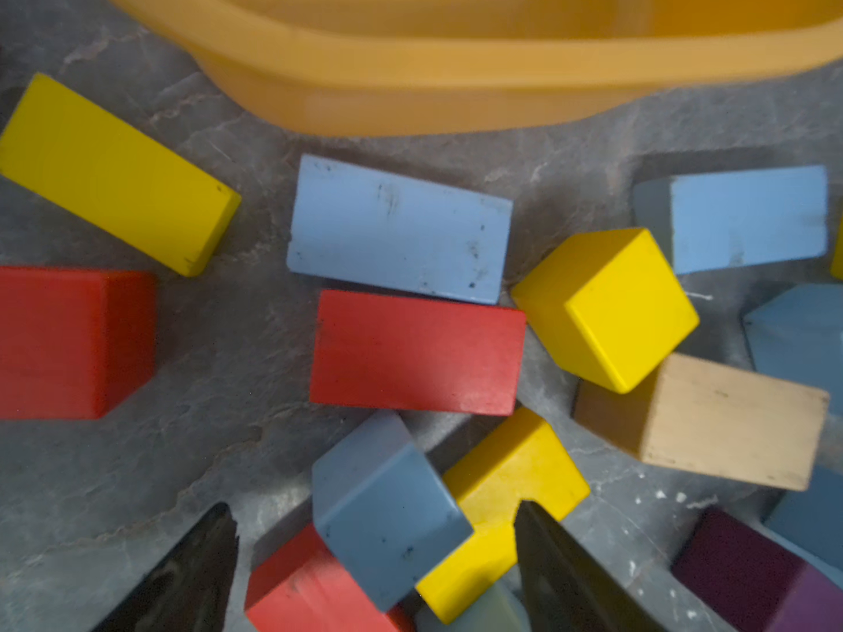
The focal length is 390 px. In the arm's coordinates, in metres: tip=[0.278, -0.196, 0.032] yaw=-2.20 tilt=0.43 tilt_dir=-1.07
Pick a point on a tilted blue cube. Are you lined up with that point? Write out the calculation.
Tilted blue cube: at (381, 509)
Spot straight below the gripper: (374, 507)
Offset right in the picture ≈ 0.001 m
Offset up in the picture ≈ 0.000 m
Picture right, in the arm's axes = (cos(yaw), sin(yaw)) = (cos(-2.20), sin(-2.20)) = (-0.589, -0.808)
Picture up, in the arm's axes = (-sin(yaw), cos(yaw)) = (0.808, -0.589)
Move = offset right · picture right + offset up · picture up = 0.001 · (-0.589, -0.808) + 0.000 · (0.808, -0.589) = (-0.001, -0.001) m
New position = tip + move = (0.278, -0.196) + (-0.001, -0.001) = (0.277, -0.197) m
Distance to move = √((-0.001)² + (-0.001)²) = 0.001 m
Lined up (within 0.02 m)? 0.001 < 0.02, so yes
